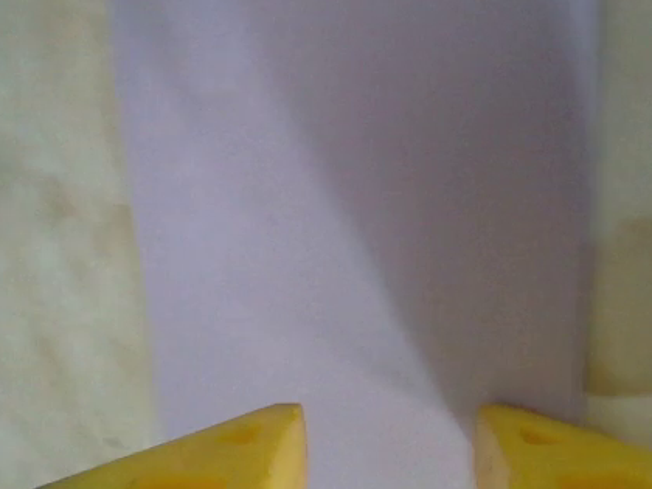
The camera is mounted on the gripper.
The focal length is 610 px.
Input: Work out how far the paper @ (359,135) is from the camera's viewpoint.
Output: It's 0.094 m away.
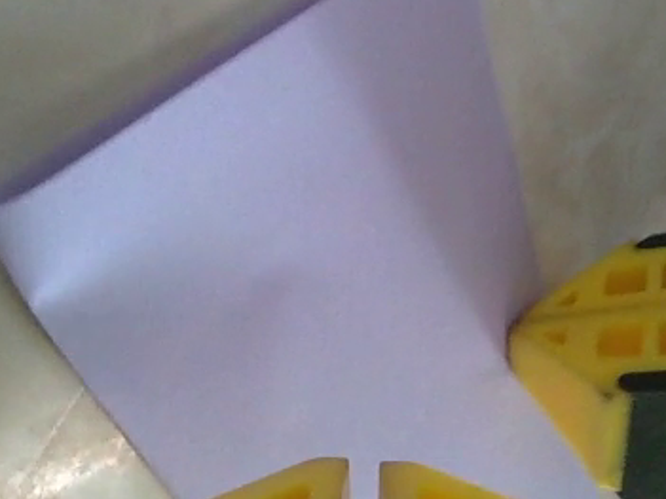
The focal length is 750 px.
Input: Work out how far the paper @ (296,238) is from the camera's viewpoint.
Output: It's 0.130 m away.
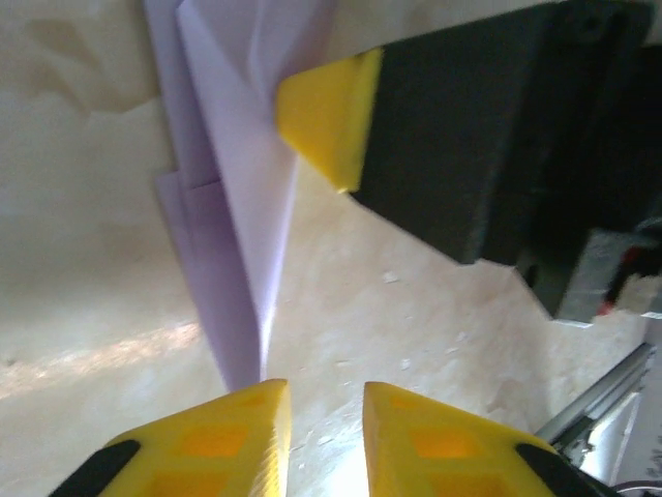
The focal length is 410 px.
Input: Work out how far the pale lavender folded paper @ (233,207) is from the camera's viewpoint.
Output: It's 0.130 m away.
